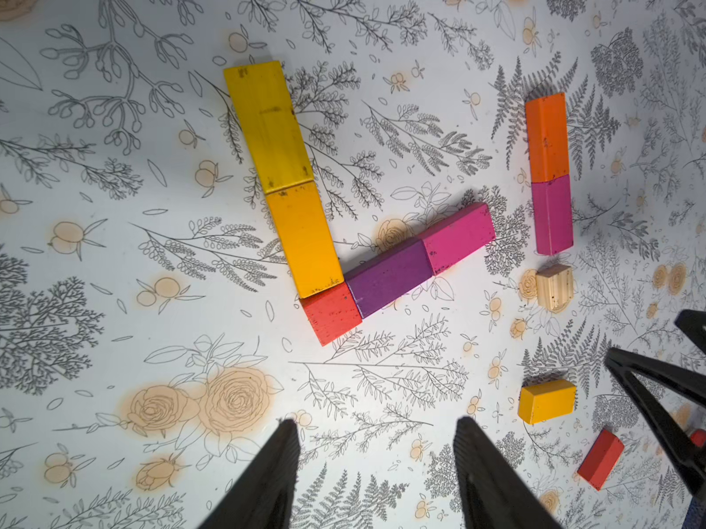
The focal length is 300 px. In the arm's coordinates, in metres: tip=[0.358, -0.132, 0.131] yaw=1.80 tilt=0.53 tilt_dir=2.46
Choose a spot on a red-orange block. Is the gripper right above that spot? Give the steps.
Red-orange block: at (332, 311)
Going straight down, the gripper lands at: (301, 320)
Offset right in the image ≈ 0.016 m
Offset up in the image ≈ 0.009 m
Image right, in the arm's axes = (cos(yaw), sin(yaw)) = (cos(1.80), sin(1.80)) = (-0.227, 0.974)
Image up, in the arm's axes = (-sin(yaw), cos(yaw)) = (-0.974, -0.227)
Move = offset right × image right + offset up × image up = 0.016 × (-0.227, 0.974) + 0.009 × (-0.974, -0.227) = (-0.012, 0.014) m
Target = tip + move = (0.358, -0.132) + (-0.012, 0.014) = (0.346, -0.118) m
Distance to move = √((-0.012)² + 0.014²) = 0.018 m
Lined up (within 0.02 m)? 0.018 < 0.02, so yes
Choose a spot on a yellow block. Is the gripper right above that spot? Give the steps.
Yellow block: at (258, 91)
Going straight down, the gripper lands at: (301, 320)
Offset right in the image ≈ -0.020 m
Offset up in the image ≈ 0.124 m
Image right, in the arm's axes = (cos(yaw), sin(yaw)) = (cos(1.80), sin(1.80)) = (-0.227, 0.974)
Image up, in the arm's axes = (-sin(yaw), cos(yaw)) = (-0.974, -0.227)
Move = offset right × image right + offset up × image up = -0.020 × (-0.227, 0.974) + 0.124 × (-0.974, -0.227) = (-0.116, -0.048) m
Target = tip + move = (0.358, -0.132) + (-0.116, -0.048) = (0.242, -0.180) m
Distance to move = √((-0.116)² + (-0.048)²) = 0.126 m
Lined up (within 0.02 m)? 0.126 ≥ 0.02, so no
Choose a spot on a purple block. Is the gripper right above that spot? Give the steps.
Purple block: at (399, 269)
Going straight down, the gripper lands at: (301, 320)
Offset right in the image ≈ 0.065 m
Offset up in the image ≈ 0.030 m
Image right, in the arm's axes = (cos(yaw), sin(yaw)) = (cos(1.80), sin(1.80)) = (-0.227, 0.974)
Image up, in the arm's axes = (-sin(yaw), cos(yaw)) = (-0.974, -0.227)
Move = offset right × image right + offset up × image up = 0.065 × (-0.227, 0.974) + 0.030 × (-0.974, -0.227) = (-0.044, 0.057) m
Target = tip + move = (0.358, -0.132) + (-0.044, 0.057) = (0.314, -0.075) m
Distance to move = √((-0.044)² + 0.057²) = 0.072 m
Lined up (within 0.02 m)? 0.072 ≥ 0.02, so no
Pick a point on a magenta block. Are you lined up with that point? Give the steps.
Magenta block: at (552, 193)
Going straight down, the gripper lands at: (301, 320)
Offset right in the image ≈ 0.204 m
Offset up in the image ≈ 0.080 m
Image right, in the arm's axes = (cos(yaw), sin(yaw)) = (cos(1.80), sin(1.80)) = (-0.227, 0.974)
Image up, in the arm's axes = (-sin(yaw), cos(yaw)) = (-0.974, -0.227)
Move = offset right × image right + offset up × image up = 0.204 × (-0.227, 0.974) + 0.080 × (-0.974, -0.227) = (-0.124, 0.181) m
Target = tip + move = (0.358, -0.132) + (-0.124, 0.181) = (0.234, 0.049) m
Distance to move = √((-0.124)² + 0.181²) = 0.219 m
Lined up (within 0.02 m)? 0.219 ≥ 0.02, so no
